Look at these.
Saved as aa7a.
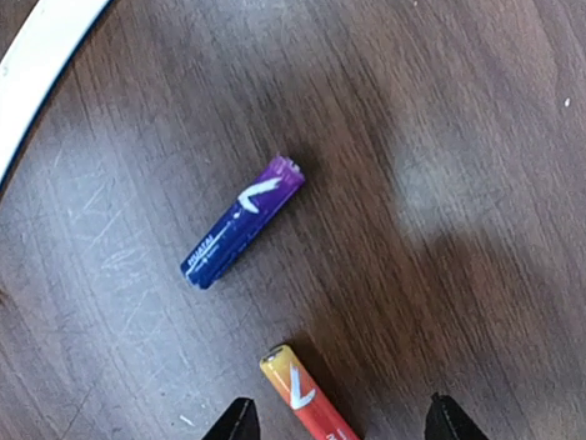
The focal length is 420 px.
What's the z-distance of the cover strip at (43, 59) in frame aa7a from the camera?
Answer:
4.9 inches from the camera.
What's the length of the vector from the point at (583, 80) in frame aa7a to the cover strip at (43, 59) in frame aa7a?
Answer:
I get 7.1 inches.
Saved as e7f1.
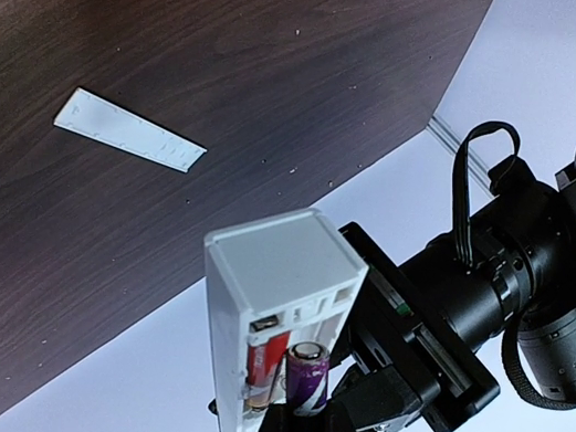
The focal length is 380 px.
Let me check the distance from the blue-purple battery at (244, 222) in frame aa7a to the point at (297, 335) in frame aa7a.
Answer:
Roughly 1.5 inches.
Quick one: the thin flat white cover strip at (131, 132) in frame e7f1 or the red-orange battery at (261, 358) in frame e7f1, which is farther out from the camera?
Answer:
It would be the thin flat white cover strip.
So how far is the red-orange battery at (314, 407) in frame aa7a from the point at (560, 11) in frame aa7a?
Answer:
It's about 5.6 inches.
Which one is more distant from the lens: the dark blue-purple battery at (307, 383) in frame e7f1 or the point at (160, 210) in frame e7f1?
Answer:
The point at (160, 210) in frame e7f1 lies farther out.
